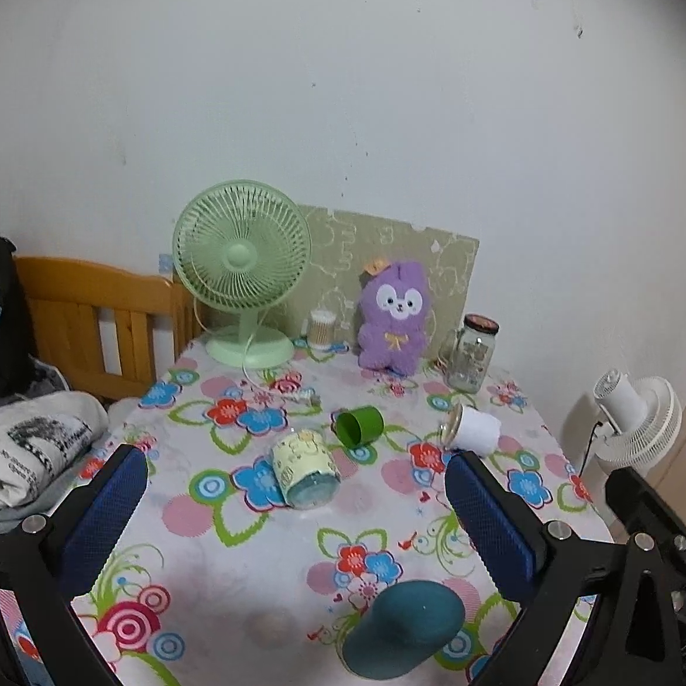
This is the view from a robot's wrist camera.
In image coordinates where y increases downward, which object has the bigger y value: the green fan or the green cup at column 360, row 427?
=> the green cup
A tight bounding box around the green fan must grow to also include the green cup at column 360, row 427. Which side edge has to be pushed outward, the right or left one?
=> right
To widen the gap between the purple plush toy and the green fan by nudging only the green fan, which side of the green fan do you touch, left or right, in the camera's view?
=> right
